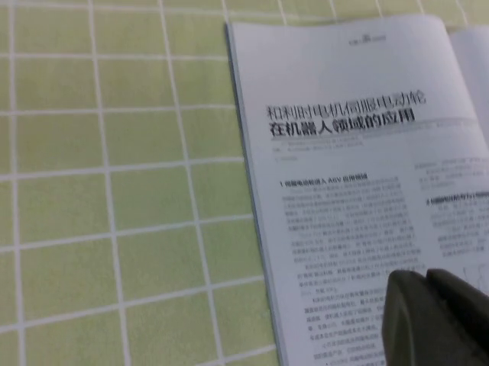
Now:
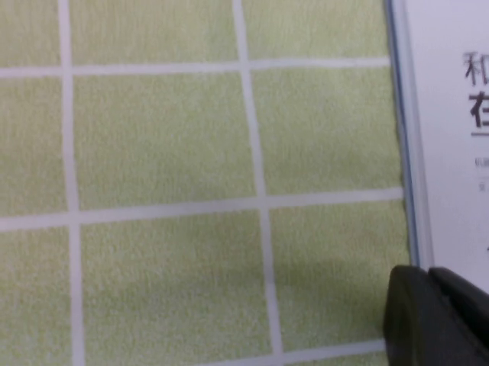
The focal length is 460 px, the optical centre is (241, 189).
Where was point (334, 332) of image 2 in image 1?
[218, 232]
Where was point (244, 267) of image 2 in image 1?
[172, 206]
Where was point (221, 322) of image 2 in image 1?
[163, 231]
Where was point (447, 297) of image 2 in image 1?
on the gripper
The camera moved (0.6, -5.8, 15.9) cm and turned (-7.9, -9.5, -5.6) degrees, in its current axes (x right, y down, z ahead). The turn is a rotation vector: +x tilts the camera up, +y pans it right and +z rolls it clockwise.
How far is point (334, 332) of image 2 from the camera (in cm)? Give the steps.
Same point in image 1: (218, 232)
Lens distortion: small
Corrected for the turn = (218, 232) rotated by (7.9, 9.5, 5.6) degrees = (293, 170)
Disparity in y = 170 - 332 = -162 px
Pixels from centre = 170 - 189 = -19 px
Depth = (focal length * move down - pixels from centre * move ahead) / disparity = (460 * (-5.8) - (-19) * 15.9) / (-162) = (-2668 - (-302.1)) / (-162) = -2365.9 / (-162) = 14.6 cm
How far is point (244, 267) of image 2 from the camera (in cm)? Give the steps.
Same point in image 1: (172, 206)
Lens distortion: small
Corrected for the turn = (172, 206) rotated by (7.9, 9.5, 5.6) degrees = (250, 139)
Disparity in y = 139 - 267 = -128 px
Pixels from centre = 139 - 189 = -50 px
Depth = (focal length * move down - pixels from centre * move ahead) / disparity = (460 * (-5.8) - (-50) * 15.9) / (-128) = (-2668 - (-795)) / (-128) = -1873 / (-128) = 14.6 cm
